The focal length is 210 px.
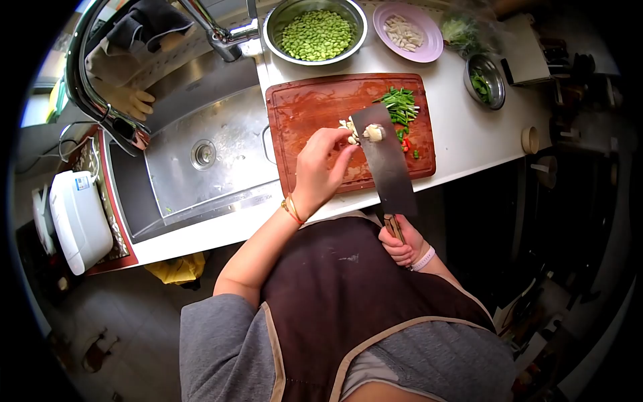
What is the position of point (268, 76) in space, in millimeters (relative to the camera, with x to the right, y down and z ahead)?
(-150, -303, 427)

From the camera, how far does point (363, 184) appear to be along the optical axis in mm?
489

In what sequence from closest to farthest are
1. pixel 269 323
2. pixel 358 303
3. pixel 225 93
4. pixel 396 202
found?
pixel 269 323, pixel 358 303, pixel 396 202, pixel 225 93

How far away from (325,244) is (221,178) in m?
0.49

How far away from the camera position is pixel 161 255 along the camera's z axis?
1.668 ft

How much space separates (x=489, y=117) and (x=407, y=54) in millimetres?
387

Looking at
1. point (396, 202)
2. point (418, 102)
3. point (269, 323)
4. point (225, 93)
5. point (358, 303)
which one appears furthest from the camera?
point (225, 93)

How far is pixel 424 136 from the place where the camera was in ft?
1.56

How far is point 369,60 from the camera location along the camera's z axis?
16.71 inches

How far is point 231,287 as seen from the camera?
28.5cm

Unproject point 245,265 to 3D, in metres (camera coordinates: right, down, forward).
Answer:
(-0.134, 0.105, 0.298)

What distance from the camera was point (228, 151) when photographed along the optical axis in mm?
644

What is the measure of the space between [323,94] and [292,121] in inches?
3.73

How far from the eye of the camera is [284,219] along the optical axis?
1.032 feet

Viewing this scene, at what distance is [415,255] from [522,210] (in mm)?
735

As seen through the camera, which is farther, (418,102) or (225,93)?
(225,93)

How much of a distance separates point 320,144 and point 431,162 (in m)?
0.36

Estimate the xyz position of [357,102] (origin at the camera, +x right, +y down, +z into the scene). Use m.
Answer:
(0.066, -0.225, 0.438)

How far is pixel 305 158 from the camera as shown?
0.28 m

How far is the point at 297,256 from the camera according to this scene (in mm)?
342

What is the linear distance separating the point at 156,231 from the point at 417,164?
2.662 ft

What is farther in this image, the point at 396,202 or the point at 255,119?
the point at 255,119

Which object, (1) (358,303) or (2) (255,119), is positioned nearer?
(1) (358,303)
